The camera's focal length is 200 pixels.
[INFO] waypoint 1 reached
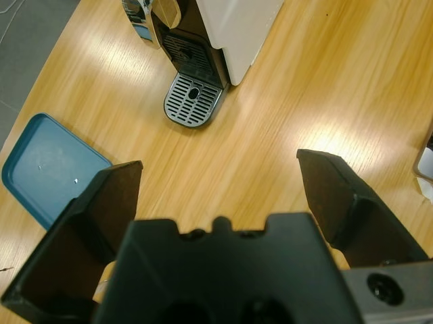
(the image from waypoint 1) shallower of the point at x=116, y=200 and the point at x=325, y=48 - The point at x=116, y=200
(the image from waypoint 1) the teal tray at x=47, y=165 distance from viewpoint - 383 mm
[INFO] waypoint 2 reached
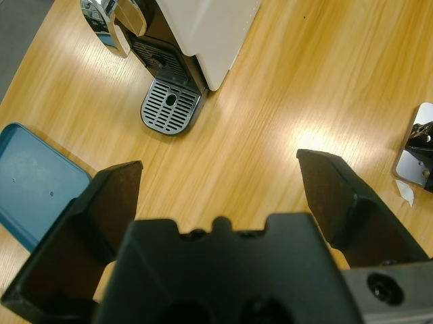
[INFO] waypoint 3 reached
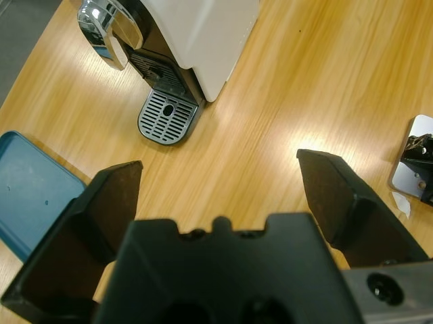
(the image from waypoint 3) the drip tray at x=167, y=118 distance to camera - 306 mm
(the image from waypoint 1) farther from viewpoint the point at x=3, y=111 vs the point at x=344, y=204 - The point at x=3, y=111
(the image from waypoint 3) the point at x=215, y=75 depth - 282 mm
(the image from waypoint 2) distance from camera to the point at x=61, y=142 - 359 mm
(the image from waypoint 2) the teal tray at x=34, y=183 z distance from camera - 356 mm
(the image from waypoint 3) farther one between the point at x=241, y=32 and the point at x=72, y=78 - The point at x=72, y=78
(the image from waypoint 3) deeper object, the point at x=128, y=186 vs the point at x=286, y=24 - The point at x=286, y=24
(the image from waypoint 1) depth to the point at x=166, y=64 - 360 mm
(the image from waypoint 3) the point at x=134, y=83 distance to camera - 354 mm
